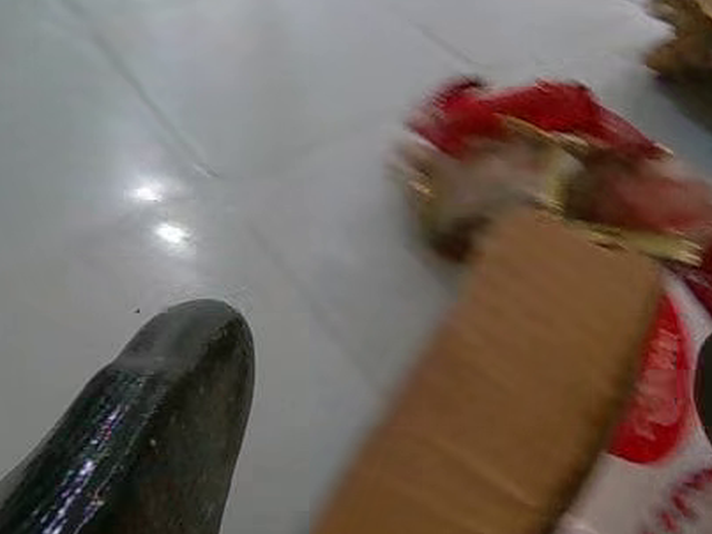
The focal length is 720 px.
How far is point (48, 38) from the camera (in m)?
0.238
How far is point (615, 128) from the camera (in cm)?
17.5
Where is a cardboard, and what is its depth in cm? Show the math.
Pixel: (440, 518)
Endpoints: (395, 401), (577, 492)
Size in the image = √((577 - 395)² + (492 - 401)²) = 203 px
Physical size ≈ 3.4 cm
Distance from the camera = focal length × physical size / size in the image = 720 × 3.4 / 203 = 12.1 cm
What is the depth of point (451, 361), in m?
0.128
